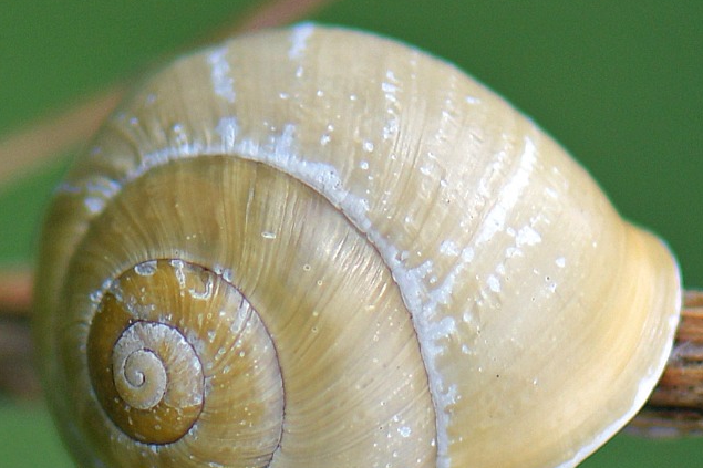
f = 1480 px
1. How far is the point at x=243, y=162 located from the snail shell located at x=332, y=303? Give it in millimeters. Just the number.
5
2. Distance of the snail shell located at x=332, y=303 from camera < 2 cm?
no
